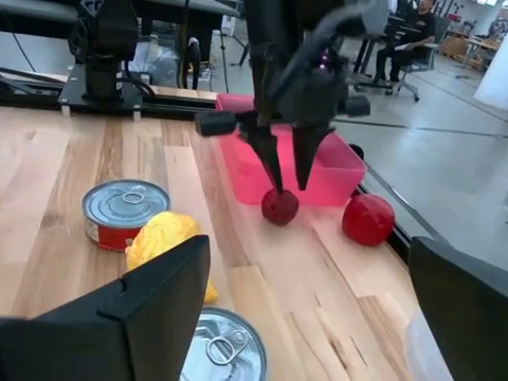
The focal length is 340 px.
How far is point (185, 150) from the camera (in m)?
0.546
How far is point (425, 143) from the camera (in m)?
3.504
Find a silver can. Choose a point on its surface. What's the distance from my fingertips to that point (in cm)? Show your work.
Where the fingertips would meet: pixel (310, 249), depth ≈ 10.9 cm
Silver can: pixel (123, 202), depth ≈ 35.7 cm
Forward = object depth − fingertip depth = 35.7 − 10.9 = 24.8 cm
Right of the fingertips ≈ -17.2 cm
Down from the fingertips ≈ -0.7 cm
Straight-line distance = √(forward² + right² + down²) = √(24.8² + (-17.2)² + (-0.7)²) = 30.2 cm
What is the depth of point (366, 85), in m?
4.680
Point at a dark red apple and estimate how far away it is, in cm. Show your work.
Position in the image: (369, 213)
Opposite edges: (346, 208), (391, 231)
Size in pixels = √((391 − 346)² + (231 − 208)²) = 51 px
True size ≈ 6.1 cm
Depth = focal length × true size ÷ size in pixels = 340 × 6.1 ÷ 51 = 40.7 cm
